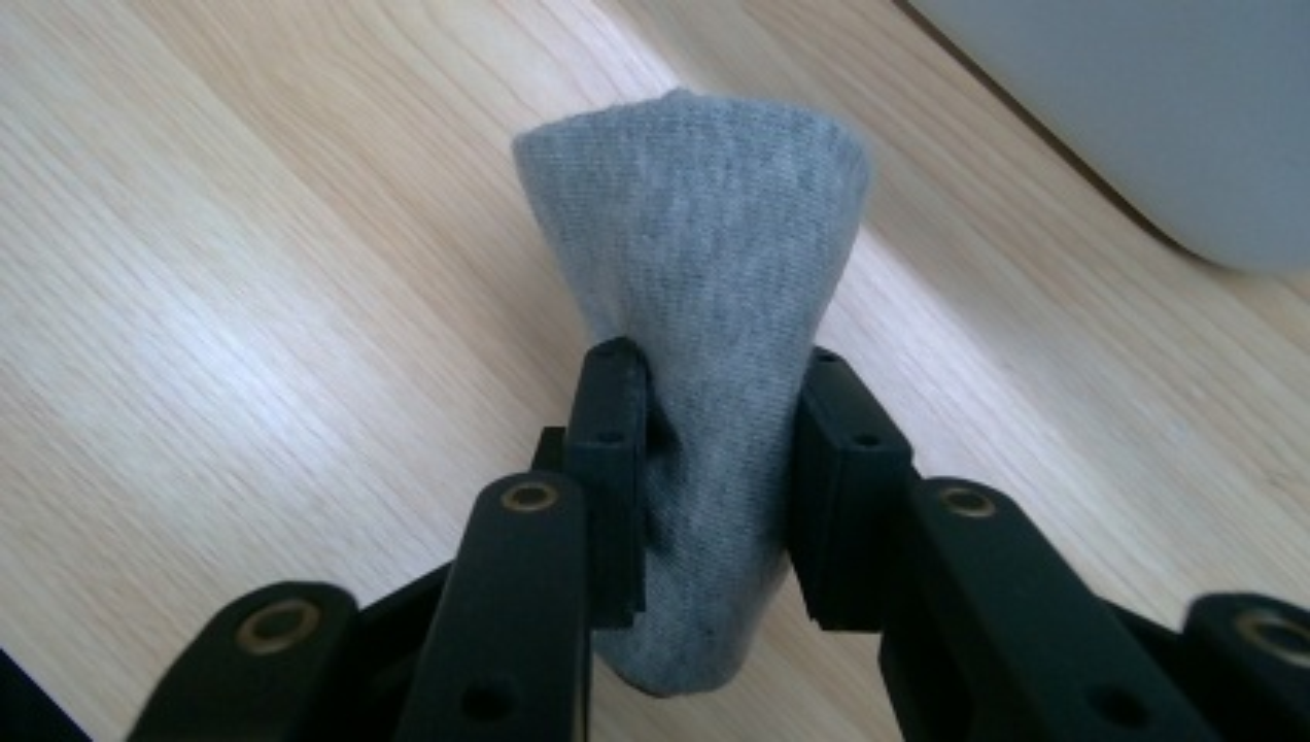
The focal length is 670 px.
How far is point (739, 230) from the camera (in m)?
0.075
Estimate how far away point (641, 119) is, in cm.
7.7
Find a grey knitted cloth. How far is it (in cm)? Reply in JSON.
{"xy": [696, 193], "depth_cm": 7.5}
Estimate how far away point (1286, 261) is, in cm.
12.3
